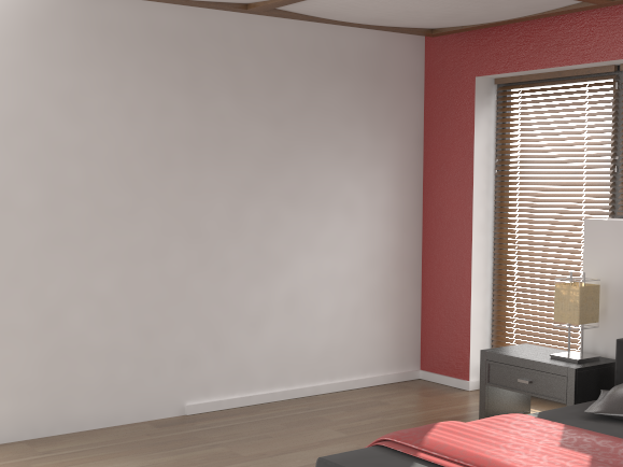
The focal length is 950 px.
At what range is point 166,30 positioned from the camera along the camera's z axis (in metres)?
5.57

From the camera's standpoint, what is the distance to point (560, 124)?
607cm

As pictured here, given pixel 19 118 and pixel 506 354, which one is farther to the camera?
pixel 506 354

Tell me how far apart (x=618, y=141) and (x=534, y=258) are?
95 centimetres

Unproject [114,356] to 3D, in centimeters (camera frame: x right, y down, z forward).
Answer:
(-113, 71, 546)

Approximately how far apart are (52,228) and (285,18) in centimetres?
199

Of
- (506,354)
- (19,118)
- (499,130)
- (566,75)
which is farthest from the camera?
(499,130)

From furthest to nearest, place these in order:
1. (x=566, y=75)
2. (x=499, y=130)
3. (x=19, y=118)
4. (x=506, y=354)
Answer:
1. (x=499, y=130)
2. (x=566, y=75)
3. (x=506, y=354)
4. (x=19, y=118)

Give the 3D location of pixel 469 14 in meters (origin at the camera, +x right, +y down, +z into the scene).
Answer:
(0.87, -1.20, 5.30)

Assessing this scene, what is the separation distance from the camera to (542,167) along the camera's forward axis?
6.11 m

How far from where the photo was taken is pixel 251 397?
5.99 meters

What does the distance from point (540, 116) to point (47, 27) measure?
3047mm

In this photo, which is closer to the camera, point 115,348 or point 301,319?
point 115,348

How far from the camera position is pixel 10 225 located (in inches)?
200

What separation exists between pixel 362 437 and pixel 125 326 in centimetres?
150

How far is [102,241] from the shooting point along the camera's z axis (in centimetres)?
539

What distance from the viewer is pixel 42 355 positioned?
205 inches

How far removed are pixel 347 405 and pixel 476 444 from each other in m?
2.29

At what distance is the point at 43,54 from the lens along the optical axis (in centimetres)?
516

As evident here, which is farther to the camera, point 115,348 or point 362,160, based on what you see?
point 362,160

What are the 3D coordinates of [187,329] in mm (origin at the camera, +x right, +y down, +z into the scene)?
(-743, 580, 5728)

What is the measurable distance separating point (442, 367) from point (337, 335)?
0.83 meters

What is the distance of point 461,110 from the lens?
21.1 ft
